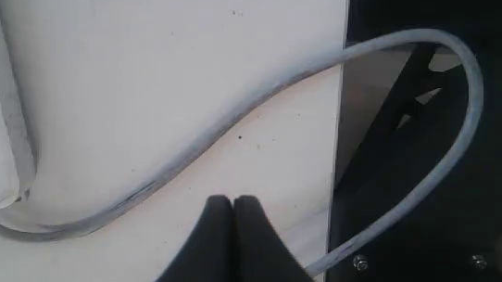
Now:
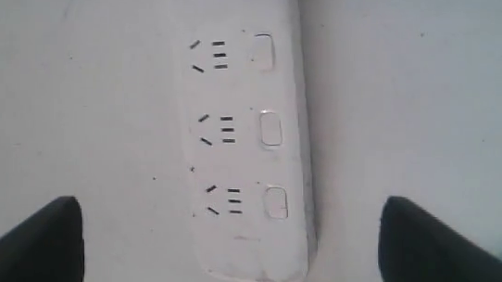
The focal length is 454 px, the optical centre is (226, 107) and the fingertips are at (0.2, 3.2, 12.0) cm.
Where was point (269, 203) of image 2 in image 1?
out of view
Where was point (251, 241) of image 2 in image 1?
out of view
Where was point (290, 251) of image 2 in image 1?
out of view
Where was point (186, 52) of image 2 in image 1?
out of view
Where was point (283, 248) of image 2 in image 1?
out of view
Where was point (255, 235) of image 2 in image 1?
out of view
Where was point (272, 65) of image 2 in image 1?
out of view
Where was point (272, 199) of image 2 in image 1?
out of view
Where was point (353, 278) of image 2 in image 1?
[79, 188]
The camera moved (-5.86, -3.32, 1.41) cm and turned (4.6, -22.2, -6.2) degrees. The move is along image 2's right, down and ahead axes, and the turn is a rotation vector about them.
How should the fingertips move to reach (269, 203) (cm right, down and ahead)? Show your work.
Same point in image 1: out of view, so can't triangulate
Depth by eye ≈ 24.6 cm
Right of the camera = (x - centre x) · depth / focal length = (269 - 226) · 24.6 / 454 = 2.3 cm
Down from the camera = (y - centre y) · depth / focal length = (203 - 107) · 24.6 / 454 = 5.2 cm
Offset = (right, down, depth) - fingertips = (2.3, 5.2, 24.6) - (0.2, 3.2, 12.0) = (2.1, 2.0, 12.6) cm
Between the fingers? no
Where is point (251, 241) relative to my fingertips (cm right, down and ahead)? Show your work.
Same point in image 1: out of view, so can't triangulate
Depth by eye ≈ 25.4 cm
Right of the camera = (x - centre x) · depth / focal length = (251 - 226) · 25.4 / 454 = 1.4 cm
Down from the camera = (y - centre y) · depth / focal length = (241 - 107) · 25.4 / 454 = 7.5 cm
Offset = (right, down, depth) - fingertips = (1.4, 7.5, 25.4) - (0.2, 3.2, 12.0) = (1.2, 4.3, 13.4) cm
Between the fingers? no
